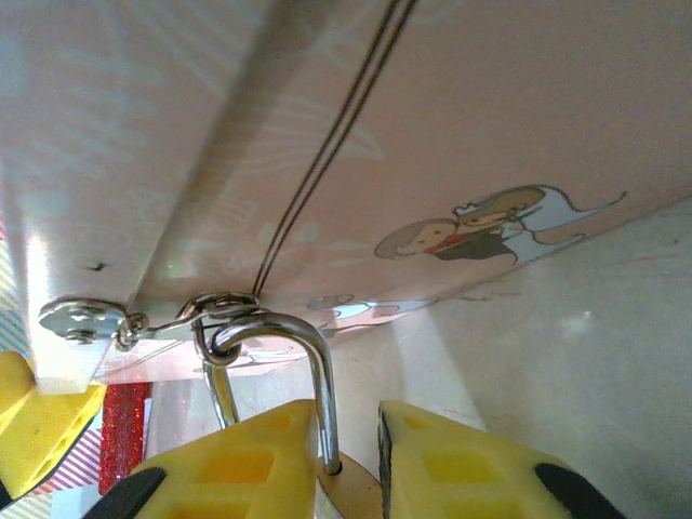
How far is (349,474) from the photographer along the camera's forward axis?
0.354ft

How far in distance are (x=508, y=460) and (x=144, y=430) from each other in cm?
44.4

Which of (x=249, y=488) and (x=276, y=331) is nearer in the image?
(x=249, y=488)

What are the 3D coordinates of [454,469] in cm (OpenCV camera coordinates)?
(1.8, 3.4, 6.8)

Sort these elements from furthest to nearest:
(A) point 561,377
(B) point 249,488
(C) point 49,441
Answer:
(C) point 49,441 > (A) point 561,377 > (B) point 249,488

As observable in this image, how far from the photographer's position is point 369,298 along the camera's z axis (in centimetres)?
9.6

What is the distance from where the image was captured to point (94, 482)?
619 mm

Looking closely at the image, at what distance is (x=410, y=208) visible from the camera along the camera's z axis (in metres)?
0.06

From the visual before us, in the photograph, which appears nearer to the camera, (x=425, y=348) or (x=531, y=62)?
(x=531, y=62)

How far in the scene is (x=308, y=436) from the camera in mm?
77

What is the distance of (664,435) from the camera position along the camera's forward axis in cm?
6.6

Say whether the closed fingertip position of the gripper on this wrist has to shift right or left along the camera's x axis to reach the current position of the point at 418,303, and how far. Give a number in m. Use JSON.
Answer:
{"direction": "right", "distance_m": 0.018}

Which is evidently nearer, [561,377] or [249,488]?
[249,488]

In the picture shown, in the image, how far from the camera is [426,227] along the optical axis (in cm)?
6.6

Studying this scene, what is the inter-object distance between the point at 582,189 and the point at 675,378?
0.03 m

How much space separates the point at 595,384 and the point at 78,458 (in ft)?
2.37

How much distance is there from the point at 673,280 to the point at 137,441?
1.537 feet

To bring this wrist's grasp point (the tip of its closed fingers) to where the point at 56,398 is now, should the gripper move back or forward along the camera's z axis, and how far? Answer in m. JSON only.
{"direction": "forward", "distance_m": 0.075}

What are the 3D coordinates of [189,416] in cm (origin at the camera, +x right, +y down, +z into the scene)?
(-10.7, 11.0, 29.9)

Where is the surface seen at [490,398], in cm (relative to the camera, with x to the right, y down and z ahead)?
(3.3, 3.0, 9.3)

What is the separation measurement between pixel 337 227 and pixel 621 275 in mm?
51

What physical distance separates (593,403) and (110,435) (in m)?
0.45

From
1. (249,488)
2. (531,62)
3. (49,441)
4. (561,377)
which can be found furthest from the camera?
(49,441)

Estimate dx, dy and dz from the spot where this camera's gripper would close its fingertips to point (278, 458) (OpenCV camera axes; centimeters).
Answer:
(-1.1, -0.4, -2.6)

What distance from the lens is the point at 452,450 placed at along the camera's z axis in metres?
0.07

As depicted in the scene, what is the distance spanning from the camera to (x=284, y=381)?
0.585 feet

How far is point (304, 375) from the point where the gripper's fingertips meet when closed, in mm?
74
